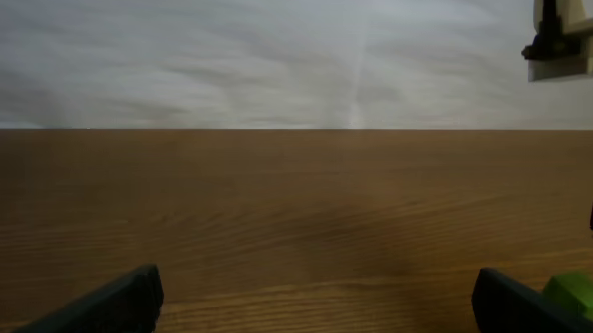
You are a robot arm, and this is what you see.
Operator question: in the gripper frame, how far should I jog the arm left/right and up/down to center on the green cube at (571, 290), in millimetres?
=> 172 to the right, 101 down
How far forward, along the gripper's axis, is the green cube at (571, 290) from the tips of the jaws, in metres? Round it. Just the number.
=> 0.10
